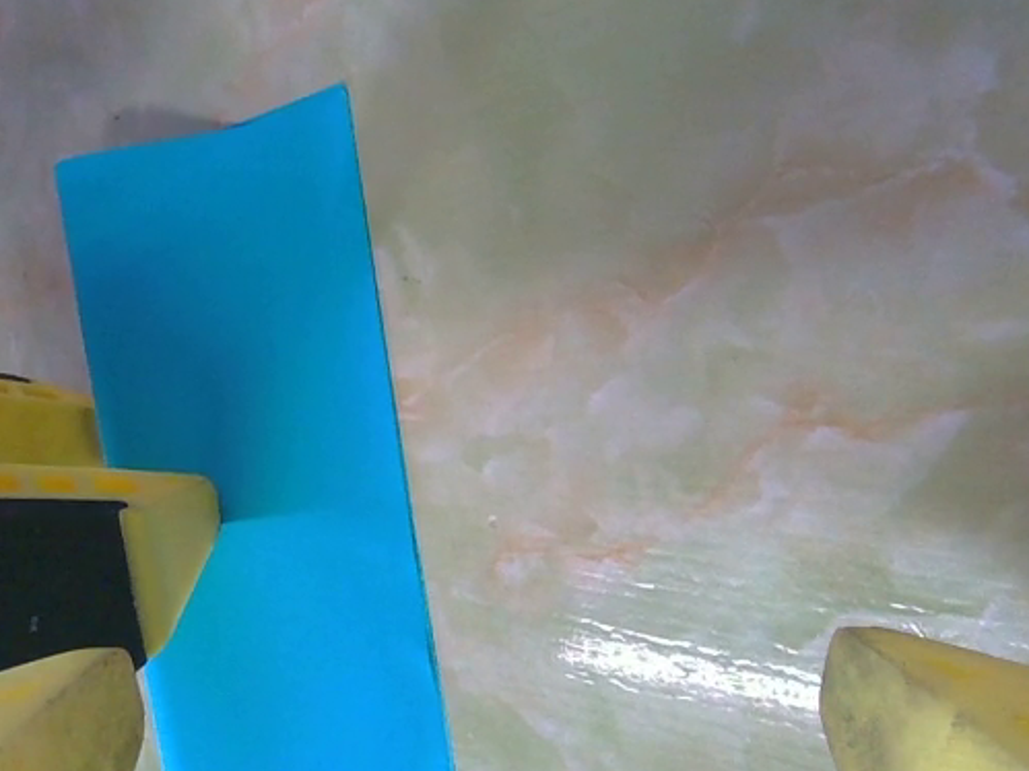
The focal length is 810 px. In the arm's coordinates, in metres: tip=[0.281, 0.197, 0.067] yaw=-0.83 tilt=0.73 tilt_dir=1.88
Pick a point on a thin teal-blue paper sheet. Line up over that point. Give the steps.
Thin teal-blue paper sheet: pixel (217, 246)
Spot straight below the gripper: (683, 534)
Error right in the picture ~ -0.111 m
Error up in the picture ~ 0.050 m
Picture right, in the arm's axes = (cos(yaw), sin(yaw)) = (cos(-0.83), sin(-0.83)) = (0.675, -0.738)
Picture up, in the arm's axes = (-sin(yaw), cos(yaw)) = (0.738, 0.675)
Move = error right * picture right + error up * picture up = -0.111 * (0.675, -0.738) + 0.050 * (0.738, 0.675) = (-0.038, 0.116) m
New position = tip + move = (0.281, 0.197) + (-0.038, 0.116) = (0.243, 0.313) m
Length of the move = sqrt((-0.038)**2 + 0.116**2) = 0.122 m
Lined up before moving (within 0.02 m)? 0.122 >= 0.02, so no
